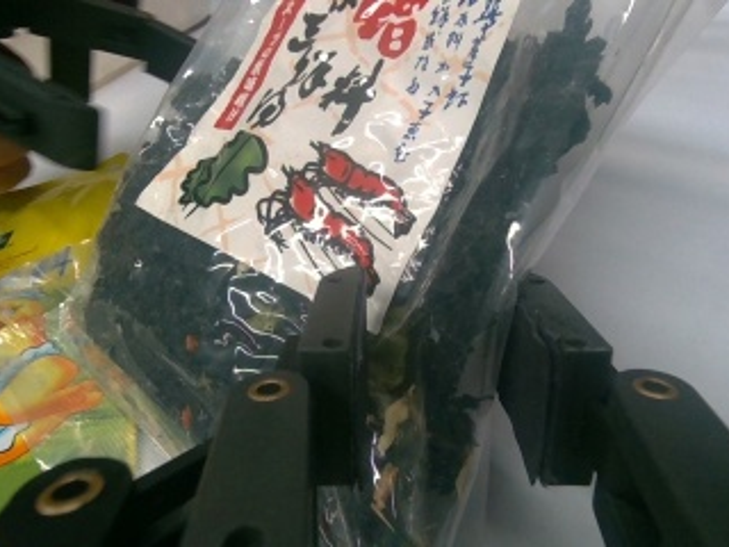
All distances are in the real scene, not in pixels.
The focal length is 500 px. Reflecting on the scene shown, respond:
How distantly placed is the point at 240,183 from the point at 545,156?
84mm

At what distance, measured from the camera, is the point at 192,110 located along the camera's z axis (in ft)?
0.56

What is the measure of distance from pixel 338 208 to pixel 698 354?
3.87 inches

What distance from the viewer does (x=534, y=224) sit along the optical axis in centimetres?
8.5

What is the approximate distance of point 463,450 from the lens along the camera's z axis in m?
0.08

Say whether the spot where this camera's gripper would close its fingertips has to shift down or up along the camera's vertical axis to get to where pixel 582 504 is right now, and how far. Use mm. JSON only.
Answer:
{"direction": "down", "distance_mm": 45}

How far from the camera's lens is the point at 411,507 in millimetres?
84

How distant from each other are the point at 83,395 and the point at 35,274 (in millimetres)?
74

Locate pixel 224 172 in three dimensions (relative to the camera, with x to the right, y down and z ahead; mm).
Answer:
(-40, -29, 144)

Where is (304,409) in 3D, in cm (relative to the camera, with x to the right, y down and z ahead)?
(-0.8, 1.7, 6.3)

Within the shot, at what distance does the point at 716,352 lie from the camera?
121 millimetres

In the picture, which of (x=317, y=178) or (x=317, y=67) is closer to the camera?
(x=317, y=178)

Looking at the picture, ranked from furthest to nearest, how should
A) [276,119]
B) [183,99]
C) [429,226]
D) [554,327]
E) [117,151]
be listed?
[117,151] → [183,99] → [276,119] → [429,226] → [554,327]

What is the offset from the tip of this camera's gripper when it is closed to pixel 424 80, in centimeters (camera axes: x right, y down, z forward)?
(0.0, -5.3, 0.6)

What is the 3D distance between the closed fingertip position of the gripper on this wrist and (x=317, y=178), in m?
0.04

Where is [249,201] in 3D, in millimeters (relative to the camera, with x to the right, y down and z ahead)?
(-30, -19, 132)

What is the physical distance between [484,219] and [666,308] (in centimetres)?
7.8

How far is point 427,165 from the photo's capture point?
0.342ft

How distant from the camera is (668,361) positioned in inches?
4.84

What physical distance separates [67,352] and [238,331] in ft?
0.30

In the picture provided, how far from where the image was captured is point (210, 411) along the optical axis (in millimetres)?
107

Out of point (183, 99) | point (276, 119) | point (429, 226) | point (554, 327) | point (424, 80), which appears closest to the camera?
point (554, 327)

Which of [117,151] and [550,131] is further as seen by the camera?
[117,151]

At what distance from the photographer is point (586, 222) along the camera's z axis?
0.16 m

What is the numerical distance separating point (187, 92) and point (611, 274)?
15.5cm

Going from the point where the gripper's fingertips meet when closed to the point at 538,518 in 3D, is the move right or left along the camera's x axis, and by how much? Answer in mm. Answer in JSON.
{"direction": "right", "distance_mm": 25}

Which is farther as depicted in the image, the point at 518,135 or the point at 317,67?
the point at 317,67
